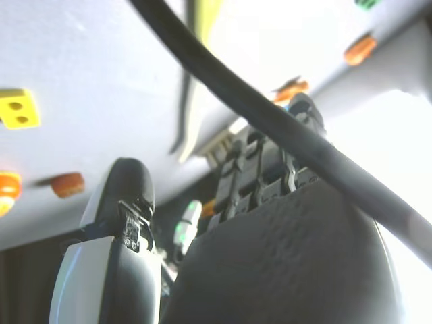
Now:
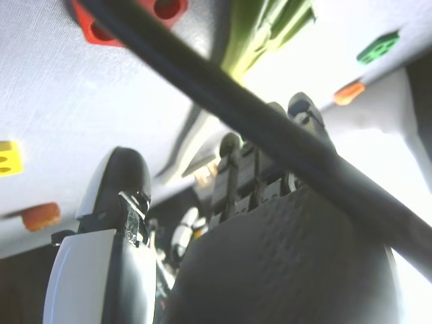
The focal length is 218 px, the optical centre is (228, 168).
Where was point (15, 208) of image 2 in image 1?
[43, 175]
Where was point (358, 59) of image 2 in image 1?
[356, 1]
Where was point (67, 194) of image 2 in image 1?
[88, 164]
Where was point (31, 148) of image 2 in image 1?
[42, 99]
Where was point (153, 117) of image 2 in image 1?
[147, 70]
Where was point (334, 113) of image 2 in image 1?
[350, 79]
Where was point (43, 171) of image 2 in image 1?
[59, 130]
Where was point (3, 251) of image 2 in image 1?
[45, 230]
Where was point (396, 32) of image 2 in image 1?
out of view
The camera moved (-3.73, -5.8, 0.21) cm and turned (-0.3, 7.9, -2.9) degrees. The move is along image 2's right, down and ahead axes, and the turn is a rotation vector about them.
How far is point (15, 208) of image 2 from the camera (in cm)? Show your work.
Same point in image 1: (43, 175)
Lens distortion: too large to triangulate
Depth ≈ 27.3 cm
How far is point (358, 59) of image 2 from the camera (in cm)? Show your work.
Same point in image 1: (356, 1)
Lens distortion: small
Without the rotation = (356, 1) rotated by (0.3, -7.9, 2.9) degrees = (326, 16)
Shift in y = 16 − 59 = -43 px
Pixels from centre = 16 − 168 = -152 px
Depth = (focal length × move down − pixels from centre × move ahead) / shift = (218 × (-5.8) − (-152) × 0.21) / (-43) = (-1264.4 − (-31.92)) / (-43) = -1232.48 / (-43) = 28.7 cm
